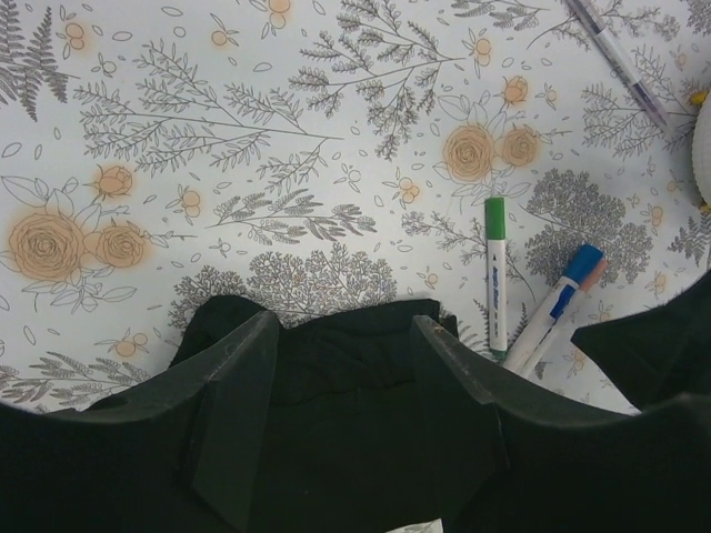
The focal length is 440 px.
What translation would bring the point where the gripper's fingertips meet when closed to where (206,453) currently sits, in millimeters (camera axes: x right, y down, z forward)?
(-24, 16, -70)

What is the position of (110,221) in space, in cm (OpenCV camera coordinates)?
(-14.5, -3.0, 26.5)

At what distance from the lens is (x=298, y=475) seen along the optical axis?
0.307 m

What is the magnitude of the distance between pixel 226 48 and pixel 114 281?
159mm

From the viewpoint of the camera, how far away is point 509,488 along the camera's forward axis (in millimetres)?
62

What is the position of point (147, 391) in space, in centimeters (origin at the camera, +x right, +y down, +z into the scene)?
(-3.8, 2.3, 8.1)

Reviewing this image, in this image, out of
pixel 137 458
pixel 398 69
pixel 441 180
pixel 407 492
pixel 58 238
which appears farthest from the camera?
pixel 407 492

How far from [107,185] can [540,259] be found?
30.9 cm

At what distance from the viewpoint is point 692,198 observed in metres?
0.361

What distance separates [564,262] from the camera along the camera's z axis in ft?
1.130

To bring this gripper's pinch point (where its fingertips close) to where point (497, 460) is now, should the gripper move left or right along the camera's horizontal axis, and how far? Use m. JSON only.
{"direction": "right", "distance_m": 0.024}

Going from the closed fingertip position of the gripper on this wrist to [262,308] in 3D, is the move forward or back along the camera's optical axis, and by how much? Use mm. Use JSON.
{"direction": "forward", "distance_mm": 134}

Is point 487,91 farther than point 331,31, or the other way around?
point 487,91

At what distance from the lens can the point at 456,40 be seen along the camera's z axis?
0.291 metres

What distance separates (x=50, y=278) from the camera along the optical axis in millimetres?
263

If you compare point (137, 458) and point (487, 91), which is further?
point (487, 91)

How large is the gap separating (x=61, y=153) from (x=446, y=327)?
272 millimetres

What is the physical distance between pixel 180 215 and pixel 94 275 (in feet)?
0.211

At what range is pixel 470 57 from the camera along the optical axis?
0.969ft

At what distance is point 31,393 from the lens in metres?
0.274

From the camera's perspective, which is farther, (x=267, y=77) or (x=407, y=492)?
(x=407, y=492)

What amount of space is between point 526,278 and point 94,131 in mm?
313

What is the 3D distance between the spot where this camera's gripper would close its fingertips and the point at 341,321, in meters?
0.152

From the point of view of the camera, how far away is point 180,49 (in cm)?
25.6

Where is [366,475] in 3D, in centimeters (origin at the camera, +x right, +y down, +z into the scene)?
(1.4, 15.2, 32.1)

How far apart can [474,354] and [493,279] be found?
0.235 m

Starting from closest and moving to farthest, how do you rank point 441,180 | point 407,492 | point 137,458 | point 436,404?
point 137,458 → point 436,404 → point 441,180 → point 407,492
